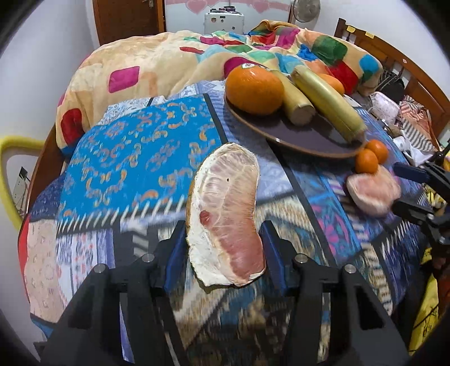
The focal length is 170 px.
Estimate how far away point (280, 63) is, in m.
0.430
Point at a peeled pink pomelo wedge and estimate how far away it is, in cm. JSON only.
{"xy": [224, 240], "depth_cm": 9.7}
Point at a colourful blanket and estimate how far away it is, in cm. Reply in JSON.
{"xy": [133, 67], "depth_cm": 34.7}
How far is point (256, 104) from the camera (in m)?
0.160
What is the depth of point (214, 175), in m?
0.124
